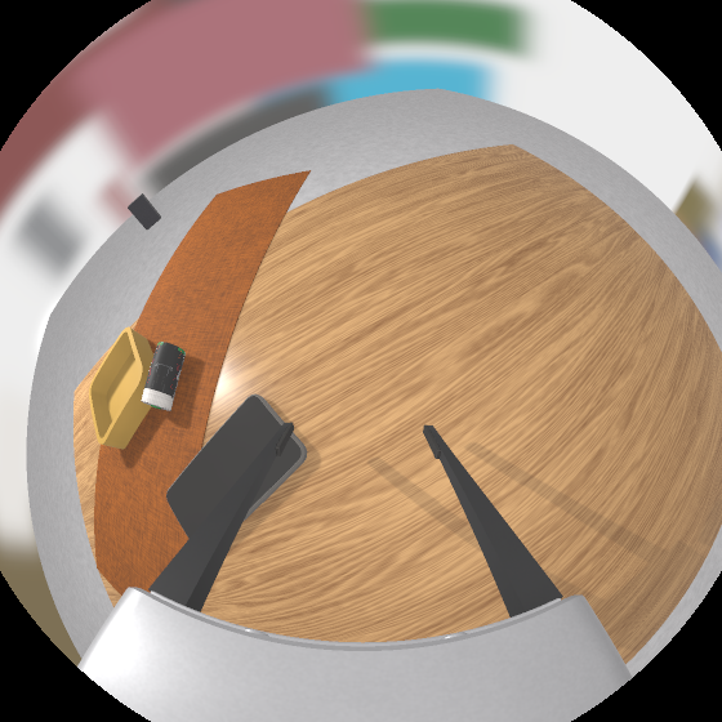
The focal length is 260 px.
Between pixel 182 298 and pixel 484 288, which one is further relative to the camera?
pixel 182 298

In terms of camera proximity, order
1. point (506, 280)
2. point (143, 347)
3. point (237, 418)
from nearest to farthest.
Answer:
point (237, 418) → point (506, 280) → point (143, 347)

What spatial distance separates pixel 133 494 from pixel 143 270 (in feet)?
7.57

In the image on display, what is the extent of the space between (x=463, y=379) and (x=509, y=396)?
38 millimetres

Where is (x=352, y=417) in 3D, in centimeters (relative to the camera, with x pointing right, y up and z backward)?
(-0.6, -4.0, -18.2)

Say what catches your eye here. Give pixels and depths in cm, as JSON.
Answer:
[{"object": "battery", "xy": [164, 375], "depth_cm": 19.3}, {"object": "tray", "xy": [116, 388], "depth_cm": 23.2}, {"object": "phone", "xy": [231, 463], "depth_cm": 17.1}]

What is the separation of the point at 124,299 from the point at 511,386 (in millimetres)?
2498

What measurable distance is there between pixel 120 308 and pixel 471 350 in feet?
7.96

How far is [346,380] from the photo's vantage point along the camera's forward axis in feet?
0.63

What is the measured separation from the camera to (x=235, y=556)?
0.15 m

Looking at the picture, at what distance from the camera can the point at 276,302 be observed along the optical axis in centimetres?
23.5

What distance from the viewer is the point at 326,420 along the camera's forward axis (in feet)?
0.60

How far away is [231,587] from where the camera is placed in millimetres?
137

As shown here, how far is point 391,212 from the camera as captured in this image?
0.26 metres

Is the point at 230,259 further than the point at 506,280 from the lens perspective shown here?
Yes

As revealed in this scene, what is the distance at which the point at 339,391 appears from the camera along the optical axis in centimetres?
19.1

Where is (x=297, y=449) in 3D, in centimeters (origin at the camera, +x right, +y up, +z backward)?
(-4.4, -6.1, -16.9)

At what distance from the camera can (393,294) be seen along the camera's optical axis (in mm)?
217
